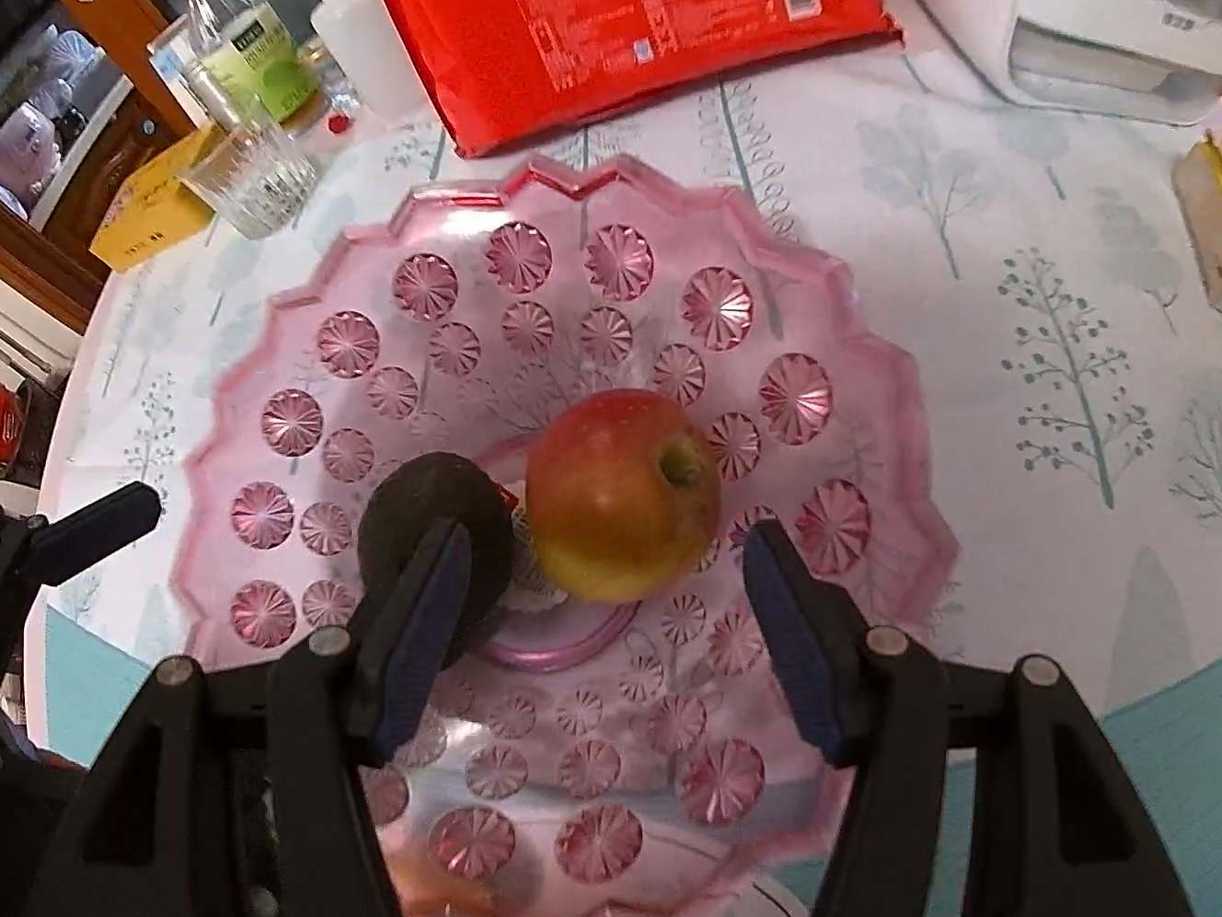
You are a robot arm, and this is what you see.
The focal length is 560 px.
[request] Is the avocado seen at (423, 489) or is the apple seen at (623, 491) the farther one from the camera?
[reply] the avocado
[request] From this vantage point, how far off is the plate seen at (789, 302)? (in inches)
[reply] around 6.8 inches
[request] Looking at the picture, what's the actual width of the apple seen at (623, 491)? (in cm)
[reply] around 6.0 centimeters
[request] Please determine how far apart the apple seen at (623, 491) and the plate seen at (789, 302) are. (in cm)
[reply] around 8.0 centimeters
